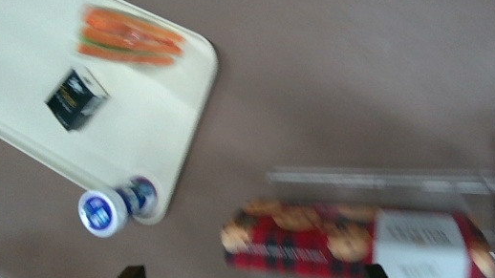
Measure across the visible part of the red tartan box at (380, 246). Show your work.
Physical size ≈ 23.8 cm
Opposite edges: (222, 229), (492, 259)
Size in pixels = √((492 − 222)² + (259 − 229)²) = 272 px
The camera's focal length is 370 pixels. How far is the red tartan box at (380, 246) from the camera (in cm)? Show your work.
Distance from the camera = focal length × physical size ÷ size in pixels = 370 × 23.8 ÷ 272 = 32.4 cm
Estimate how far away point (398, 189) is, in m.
0.412
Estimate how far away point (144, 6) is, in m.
0.466
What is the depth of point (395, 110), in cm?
40.1
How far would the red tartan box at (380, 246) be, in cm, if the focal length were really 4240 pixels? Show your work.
Distance from the camera = focal length × physical size ÷ size in pixels = 4240 × 23.8 ÷ 272 = 371.0 cm
